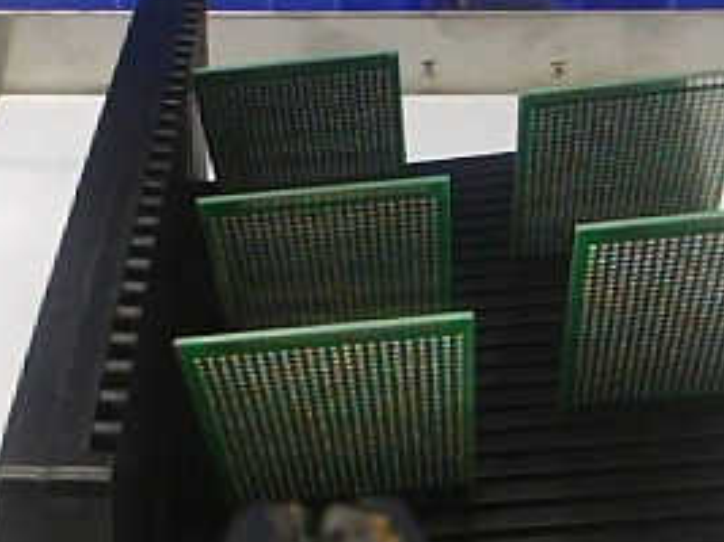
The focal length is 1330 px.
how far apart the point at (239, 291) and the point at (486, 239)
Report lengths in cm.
10.9
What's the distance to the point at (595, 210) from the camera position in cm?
39.7
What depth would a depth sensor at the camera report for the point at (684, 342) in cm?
32.9
